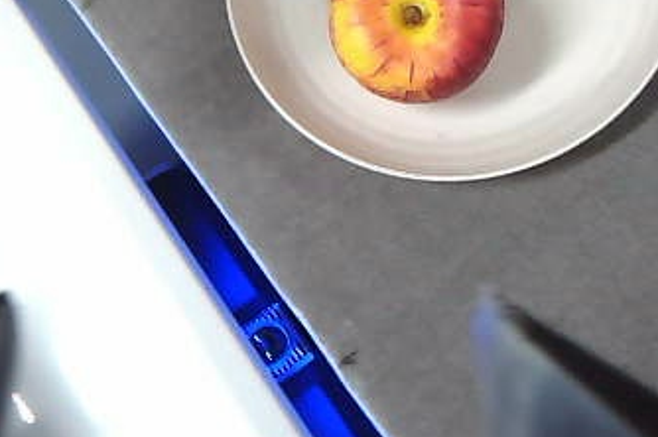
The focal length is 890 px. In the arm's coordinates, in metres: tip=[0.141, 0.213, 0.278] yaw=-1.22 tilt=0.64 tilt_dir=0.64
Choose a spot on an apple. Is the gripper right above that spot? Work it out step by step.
Apple: at (416, 2)
Going straight down, the gripper lands at: (385, 345)
Error right in the picture ≈ 0.019 m
Error up in the picture ≈ 0.131 m
Picture right, in the arm's axes = (cos(yaw), sin(yaw)) = (cos(-1.22), sin(-1.22)) = (0.344, -0.939)
Picture up, in the arm's axes = (-sin(yaw), cos(yaw)) = (0.939, 0.344)
Move = error right × picture right + error up × picture up = 0.019 × (0.344, -0.939) + 0.131 × (0.939, 0.344) = (0.130, 0.027) m
Goal = tip + move = (0.141, 0.213) + (0.130, 0.027) = (0.271, 0.240) m
Length of the move = √(0.130² + 0.027²) = 0.133 m
Lined up (within 0.02 m)? 0.133 ≥ 0.02, so no
